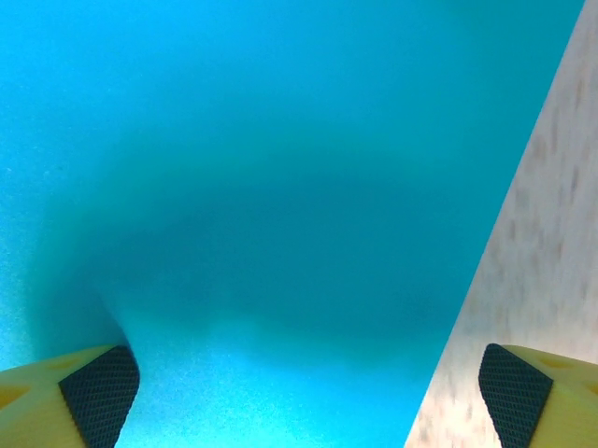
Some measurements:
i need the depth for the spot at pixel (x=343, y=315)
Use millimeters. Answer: approx. 97 mm
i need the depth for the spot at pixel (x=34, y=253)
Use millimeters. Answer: approx. 81 mm
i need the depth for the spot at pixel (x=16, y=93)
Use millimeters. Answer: approx. 71 mm
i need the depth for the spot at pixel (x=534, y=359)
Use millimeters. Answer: approx. 78 mm
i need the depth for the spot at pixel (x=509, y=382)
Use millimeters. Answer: approx. 80 mm
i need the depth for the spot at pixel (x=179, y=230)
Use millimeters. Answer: approx. 84 mm
